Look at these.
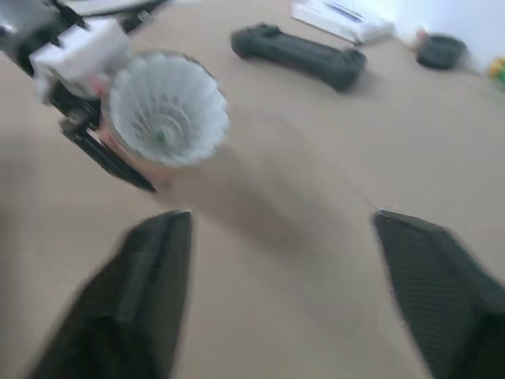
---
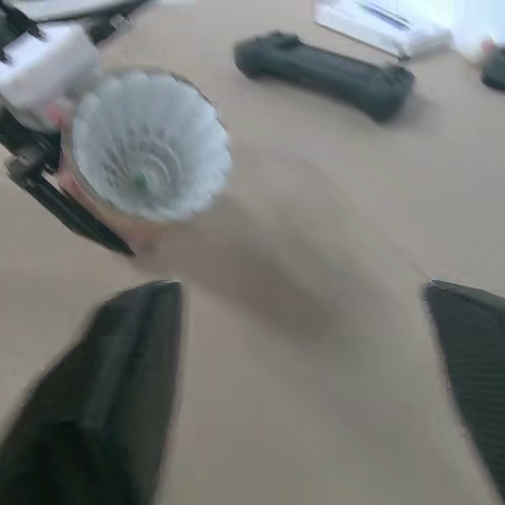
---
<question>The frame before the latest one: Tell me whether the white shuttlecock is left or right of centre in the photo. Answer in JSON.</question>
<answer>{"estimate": "left"}</answer>
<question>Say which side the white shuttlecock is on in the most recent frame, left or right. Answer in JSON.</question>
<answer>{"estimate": "left"}</answer>
